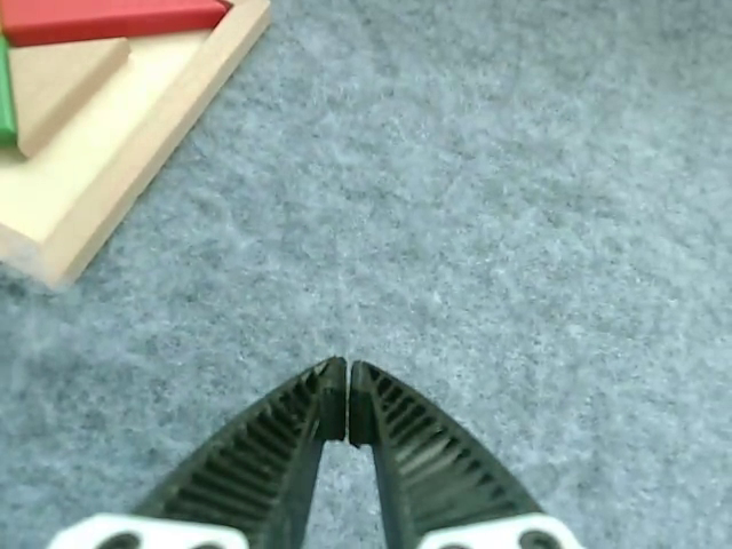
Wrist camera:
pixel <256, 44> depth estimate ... 18.4 cm.
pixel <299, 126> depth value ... 17.7 cm.
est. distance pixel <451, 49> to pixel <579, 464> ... 15.4 cm.
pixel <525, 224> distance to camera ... 18.1 cm.
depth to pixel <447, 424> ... 10.2 cm.
